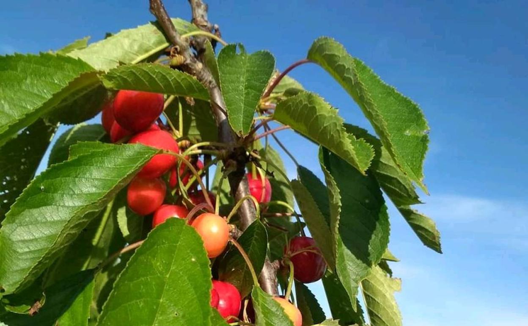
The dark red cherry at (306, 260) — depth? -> 38.5 cm
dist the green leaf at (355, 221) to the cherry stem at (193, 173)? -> 7.4 cm
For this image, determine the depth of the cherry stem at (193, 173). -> 36.5 cm
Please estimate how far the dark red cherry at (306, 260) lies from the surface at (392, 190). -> 5.1 cm
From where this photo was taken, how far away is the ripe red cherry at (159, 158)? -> 35.8 cm
